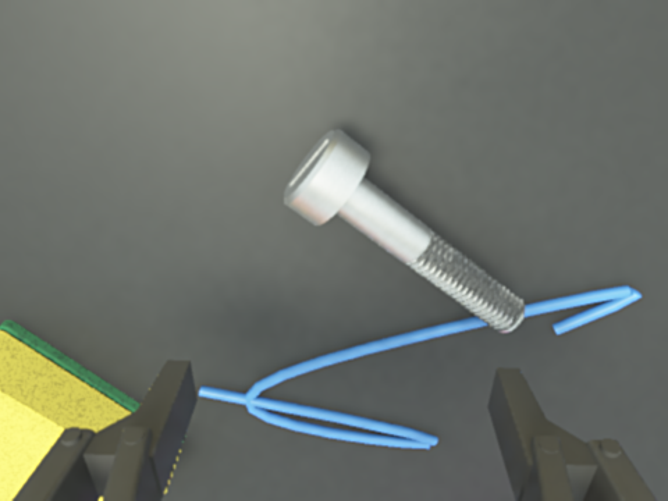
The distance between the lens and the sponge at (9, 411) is 20.8 centimetres.
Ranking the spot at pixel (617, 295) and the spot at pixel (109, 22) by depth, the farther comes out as the spot at pixel (617, 295).
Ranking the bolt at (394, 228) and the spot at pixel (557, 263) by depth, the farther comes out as the spot at pixel (557, 263).
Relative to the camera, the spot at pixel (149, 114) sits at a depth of 17.8 centimetres.
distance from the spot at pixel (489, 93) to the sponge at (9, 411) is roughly 21.8 centimetres
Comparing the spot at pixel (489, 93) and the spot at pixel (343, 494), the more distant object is the spot at pixel (343, 494).
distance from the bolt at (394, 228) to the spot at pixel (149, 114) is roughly 9.3 centimetres
